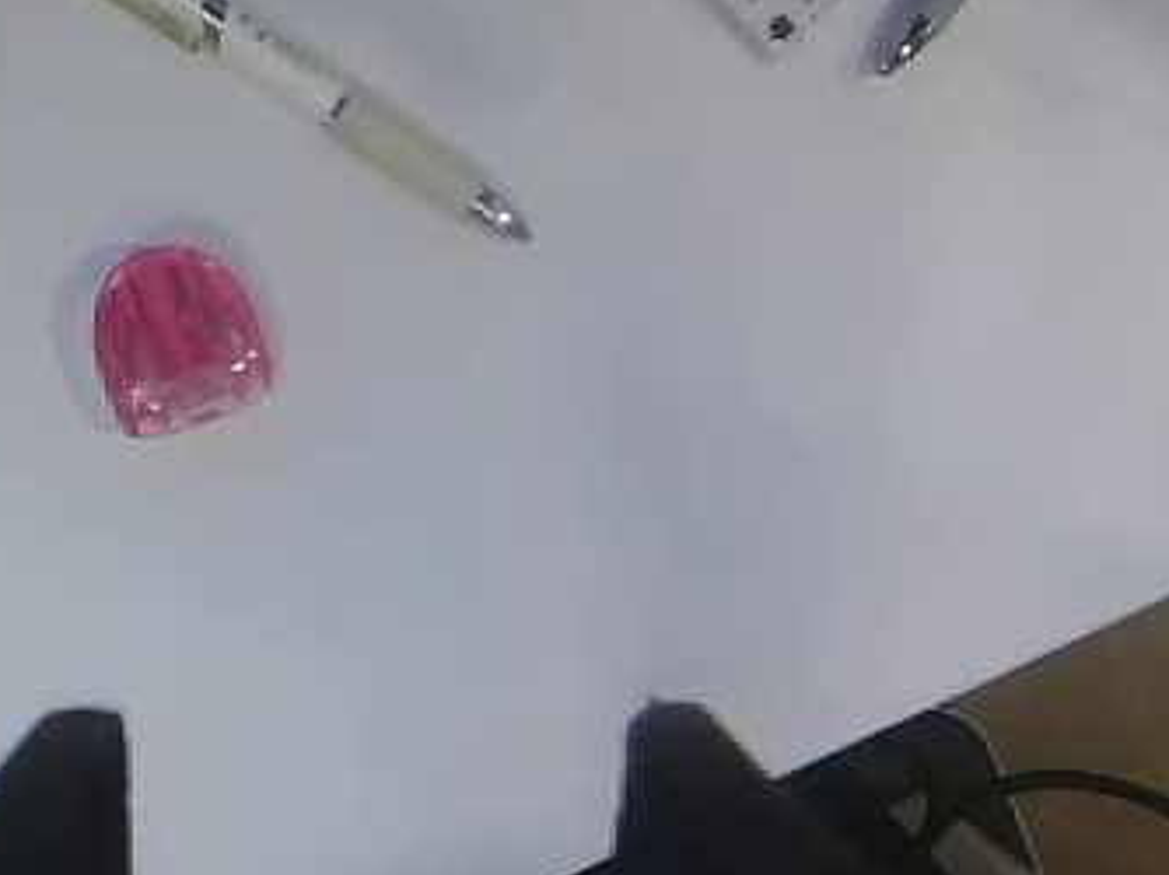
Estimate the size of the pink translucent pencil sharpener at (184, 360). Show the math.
Actual size: about 4.1 cm
Edge pixels: (148, 251), (206, 424)
Apparent size = sqrt((206 - 148)^2 + (424 - 251)^2) = 182 px
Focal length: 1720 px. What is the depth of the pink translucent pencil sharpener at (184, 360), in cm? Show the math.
Distance from the camera = focal length * actual size / apparent size = 1720 * 4.1 / 182 = 38.7 cm
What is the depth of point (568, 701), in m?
0.405
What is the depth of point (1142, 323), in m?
0.437
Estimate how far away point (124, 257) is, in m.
0.401
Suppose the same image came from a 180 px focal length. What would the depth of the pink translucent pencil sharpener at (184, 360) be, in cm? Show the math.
Distance from the camera = focal length * actual size / apparent size = 180 * 4.1 / 182 = 4.1 cm
